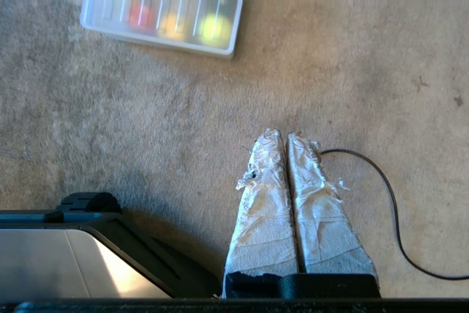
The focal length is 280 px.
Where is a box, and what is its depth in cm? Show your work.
Position in the image: (233, 25)
Opposite edges: (87, 29), (238, 29)
Span in the image = 238 - 87 = 151 px
Physical span ≈ 26.1 cm
Distance from the camera = focal length * physical span / span in the image = 280 * 26.1 / 151 = 48.4 cm
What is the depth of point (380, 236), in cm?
57.8
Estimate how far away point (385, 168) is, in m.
0.569
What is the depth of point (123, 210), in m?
0.584
